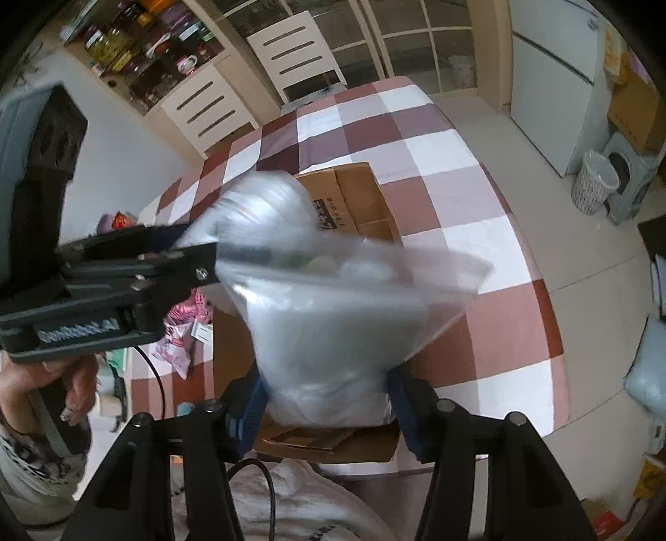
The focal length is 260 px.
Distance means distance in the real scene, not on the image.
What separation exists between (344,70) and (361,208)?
1.583 m

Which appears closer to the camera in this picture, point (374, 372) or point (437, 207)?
point (374, 372)

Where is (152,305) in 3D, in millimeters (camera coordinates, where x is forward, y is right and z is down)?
(67, -55, 5)

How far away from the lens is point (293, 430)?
0.195 metres

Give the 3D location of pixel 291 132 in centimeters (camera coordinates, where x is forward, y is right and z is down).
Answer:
(51.4, -8.3, -36.1)

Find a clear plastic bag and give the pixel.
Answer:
[333,325]

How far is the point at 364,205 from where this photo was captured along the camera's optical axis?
252mm

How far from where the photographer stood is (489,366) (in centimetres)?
24.8

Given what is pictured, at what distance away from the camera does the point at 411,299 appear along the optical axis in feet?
0.260

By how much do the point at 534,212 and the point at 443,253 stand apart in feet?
3.504

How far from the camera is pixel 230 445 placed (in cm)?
6.4

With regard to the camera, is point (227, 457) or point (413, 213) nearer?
point (227, 457)

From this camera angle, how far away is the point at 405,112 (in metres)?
0.415

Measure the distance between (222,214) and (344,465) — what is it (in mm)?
317

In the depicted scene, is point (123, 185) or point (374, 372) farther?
point (123, 185)

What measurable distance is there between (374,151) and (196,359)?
0.498 metres

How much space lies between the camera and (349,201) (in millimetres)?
246

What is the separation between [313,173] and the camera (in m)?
0.213
